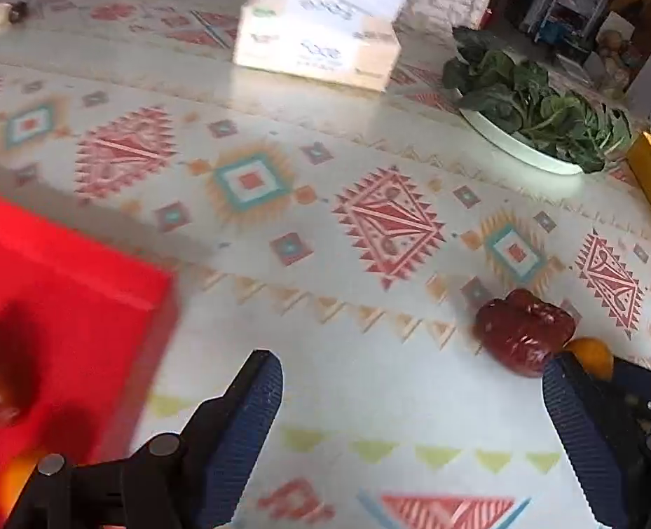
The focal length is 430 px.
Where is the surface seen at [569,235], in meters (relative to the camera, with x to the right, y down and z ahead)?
(0.194, -0.022, 0.305)

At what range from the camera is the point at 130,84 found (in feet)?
0.99

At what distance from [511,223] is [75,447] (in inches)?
12.11

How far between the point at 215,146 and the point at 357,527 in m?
0.24

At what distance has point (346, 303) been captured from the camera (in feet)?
0.74

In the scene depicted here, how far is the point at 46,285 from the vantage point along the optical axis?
187 mm

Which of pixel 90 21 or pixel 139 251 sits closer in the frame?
pixel 139 251

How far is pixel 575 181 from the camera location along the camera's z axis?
1.188 ft

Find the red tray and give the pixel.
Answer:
(16, 260)

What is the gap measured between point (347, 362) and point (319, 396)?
0.077 ft

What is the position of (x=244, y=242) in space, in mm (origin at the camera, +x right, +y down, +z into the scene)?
(-45, -12, 236)

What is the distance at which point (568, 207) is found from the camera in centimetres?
33.0

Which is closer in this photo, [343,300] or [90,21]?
[343,300]

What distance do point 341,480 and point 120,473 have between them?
0.12m

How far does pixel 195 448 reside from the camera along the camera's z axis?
7.8 centimetres

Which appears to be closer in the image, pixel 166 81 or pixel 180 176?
pixel 180 176

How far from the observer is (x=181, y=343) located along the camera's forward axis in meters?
0.19

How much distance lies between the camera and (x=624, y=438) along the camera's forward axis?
0.07 m
